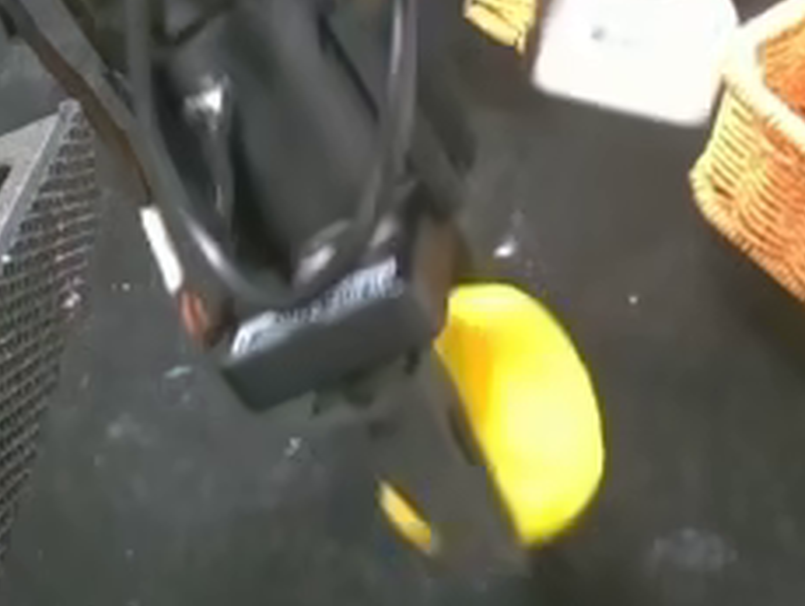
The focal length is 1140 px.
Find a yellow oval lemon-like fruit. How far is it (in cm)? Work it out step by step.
Position in the image: (505, 345)
Edge pixels: (477, 285), (578, 512)
Span in pixels = sqrt((578 - 477)^2 + (512 - 285)^2) = 248 px
Physical span: about 6.5 cm
Distance from the camera = focal length * physical span / span in pixels = 1140 * 6.5 / 248 = 29.9 cm
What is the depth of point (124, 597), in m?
0.34
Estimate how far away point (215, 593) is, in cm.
34.3
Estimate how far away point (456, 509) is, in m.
0.27
